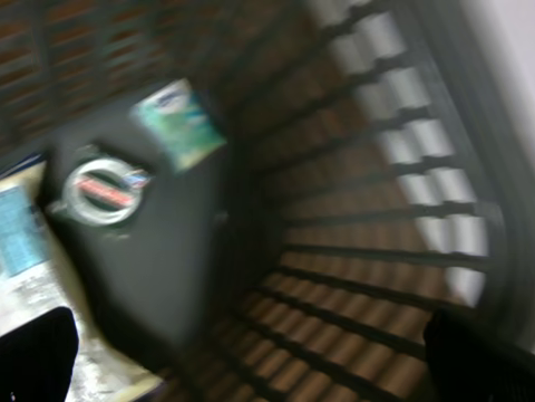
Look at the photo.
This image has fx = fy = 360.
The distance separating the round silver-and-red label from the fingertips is 28.3cm.
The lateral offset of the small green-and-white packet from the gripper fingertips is 7.3cm left.
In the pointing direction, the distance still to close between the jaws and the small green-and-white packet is 29.8cm.
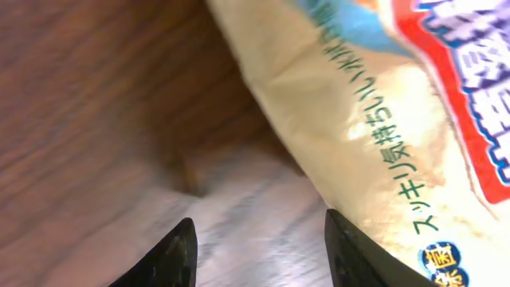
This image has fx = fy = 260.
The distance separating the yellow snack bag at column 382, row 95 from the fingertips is 6.5cm.
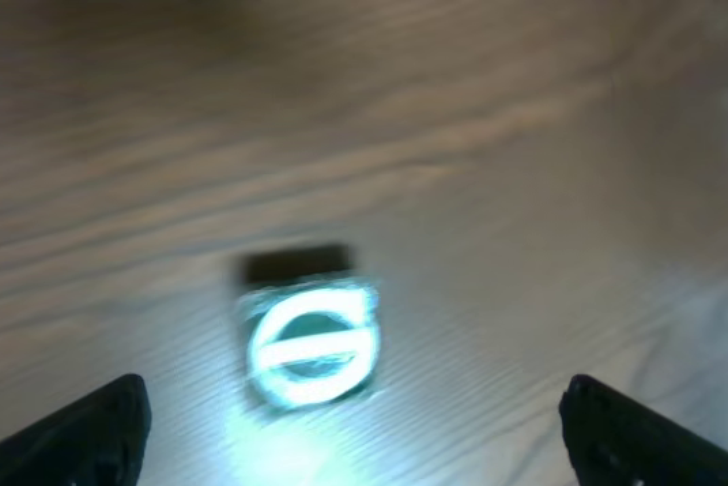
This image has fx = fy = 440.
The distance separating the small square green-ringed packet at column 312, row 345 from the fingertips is 14.7cm.
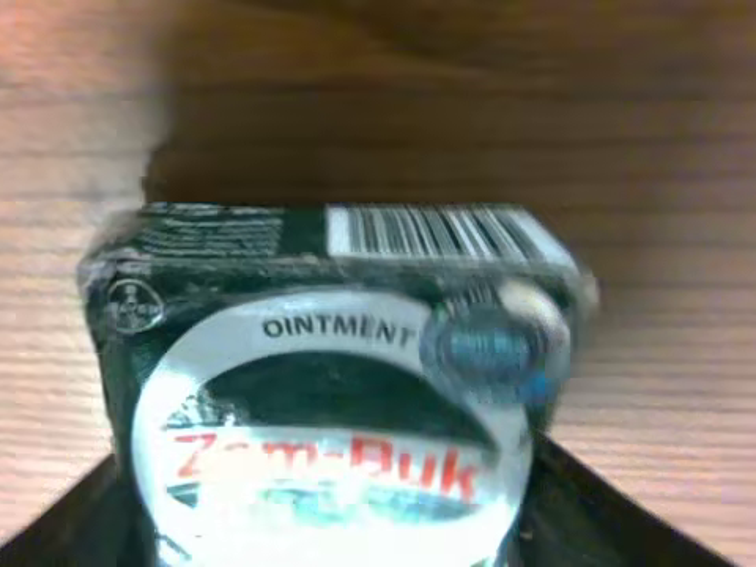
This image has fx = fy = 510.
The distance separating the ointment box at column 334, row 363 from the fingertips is 4.2cm.
